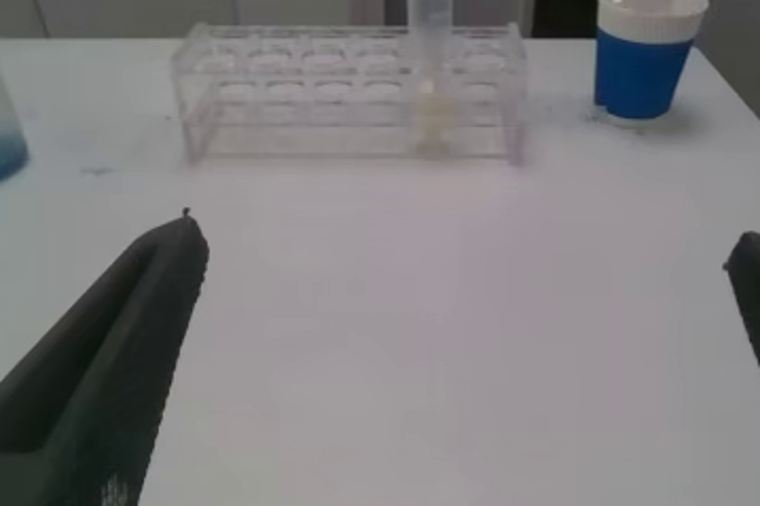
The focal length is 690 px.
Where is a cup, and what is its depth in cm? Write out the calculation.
Position in the image: (653, 9)
Edge pixels: (598, 40), (691, 43)
Span in the image = √((691 − 598)² + (43 − 40)²) = 93 px
True span ≈ 6.5 cm
Depth = focal length × true span / span in the image = 690 × 6.5 / 93 = 48.2 cm
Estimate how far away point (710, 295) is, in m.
0.38
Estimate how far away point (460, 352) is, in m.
0.35
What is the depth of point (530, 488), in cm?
28.6
